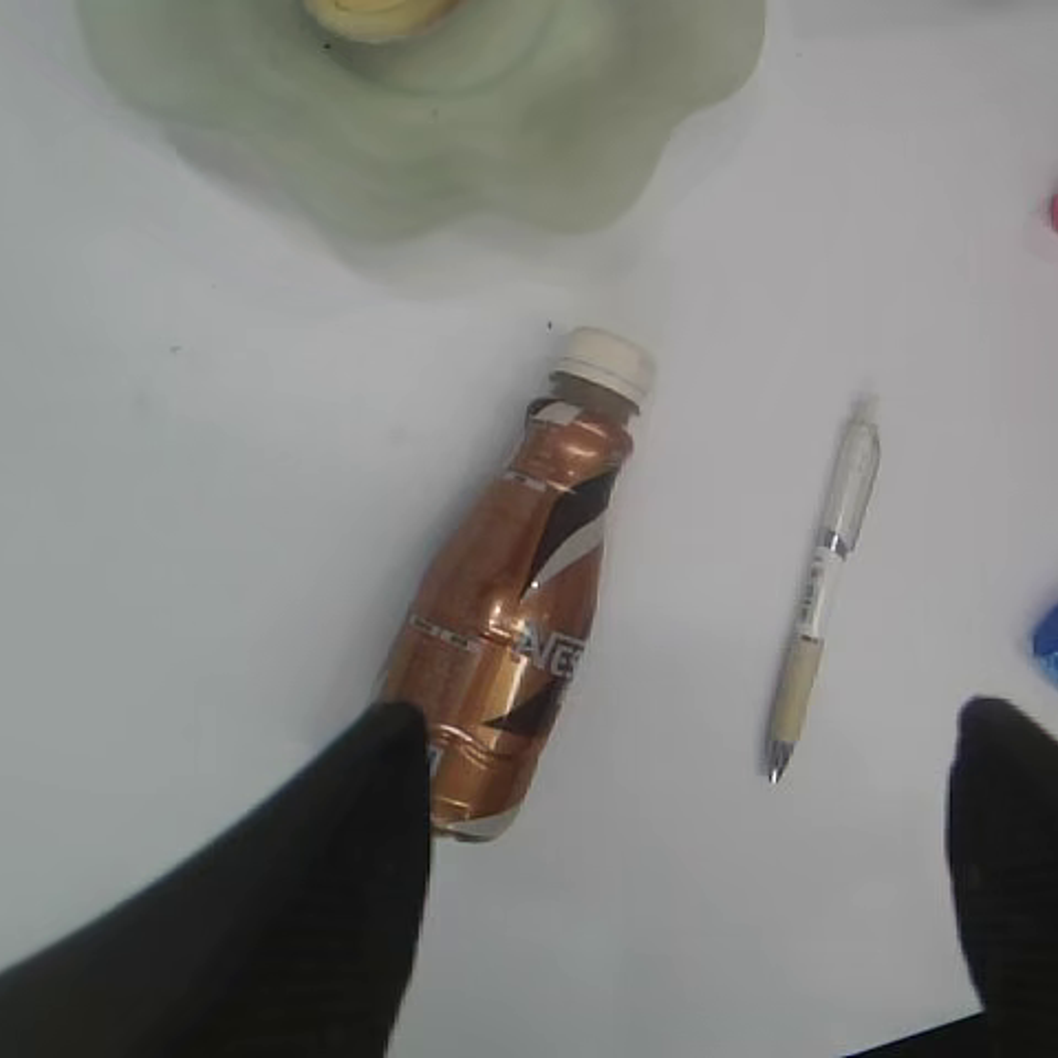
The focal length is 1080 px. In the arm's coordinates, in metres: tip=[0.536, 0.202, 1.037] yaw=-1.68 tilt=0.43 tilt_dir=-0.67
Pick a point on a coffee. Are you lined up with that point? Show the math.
Coffee: at (519, 629)
Spot straight below the gripper: (513, 593)
Error right in the picture ≈ 0.001 m
Error up in the picture ≈ -0.011 m
Picture right, in the arm's axes = (cos(yaw), sin(yaw)) = (cos(-1.68), sin(-1.68)) = (-0.109, -0.994)
Picture up, in the arm's axes = (-sin(yaw), cos(yaw)) = (0.994, -0.109)
Move = error right × picture right + error up × picture up = 0.001 × (-0.109, -0.994) + (-0.011) × (0.994, -0.109) = (-0.011, 0.000) m
Goal = tip + move = (0.536, 0.202) + (-0.011, 0.000) = (0.525, 0.202) m
Length of the move = √((-0.011)² + 0.000²) = 0.011 m
Lined up (within 0.02 m)? 0.011 < 0.02, so yes
